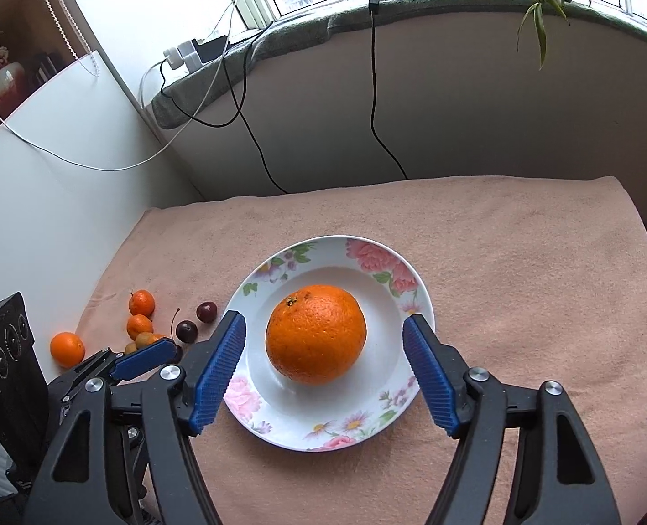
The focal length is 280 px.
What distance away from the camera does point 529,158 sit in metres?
0.336

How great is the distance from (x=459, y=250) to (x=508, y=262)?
48 millimetres

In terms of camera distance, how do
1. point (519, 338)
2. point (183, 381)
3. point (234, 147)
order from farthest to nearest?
point (234, 147), point (519, 338), point (183, 381)

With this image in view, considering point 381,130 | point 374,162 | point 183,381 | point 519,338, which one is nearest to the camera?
point 183,381

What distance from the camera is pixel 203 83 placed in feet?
1.263

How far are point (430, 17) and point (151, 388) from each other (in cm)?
42.1

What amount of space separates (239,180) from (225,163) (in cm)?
5.1

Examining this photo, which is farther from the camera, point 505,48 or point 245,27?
point 245,27

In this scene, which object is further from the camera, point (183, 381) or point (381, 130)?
point (381, 130)

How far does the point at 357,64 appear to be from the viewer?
1.021 feet

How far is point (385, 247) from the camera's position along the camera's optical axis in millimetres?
223

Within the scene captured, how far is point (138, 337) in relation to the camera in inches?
11.14

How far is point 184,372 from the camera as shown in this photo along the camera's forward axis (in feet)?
0.252

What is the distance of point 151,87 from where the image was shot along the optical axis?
457 millimetres

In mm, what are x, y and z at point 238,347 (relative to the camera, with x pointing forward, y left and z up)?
(107, 34, -35)

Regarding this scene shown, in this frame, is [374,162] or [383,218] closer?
[383,218]

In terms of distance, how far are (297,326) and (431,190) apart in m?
0.210

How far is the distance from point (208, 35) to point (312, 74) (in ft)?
1.167

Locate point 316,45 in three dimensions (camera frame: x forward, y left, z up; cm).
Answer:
(30.3, 0.9, 29.8)

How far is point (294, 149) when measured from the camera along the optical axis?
46.0 centimetres

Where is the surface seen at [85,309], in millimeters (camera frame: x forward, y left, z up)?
(395, 462, -101)

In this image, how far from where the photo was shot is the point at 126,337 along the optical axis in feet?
1.063

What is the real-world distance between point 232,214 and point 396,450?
0.352 m
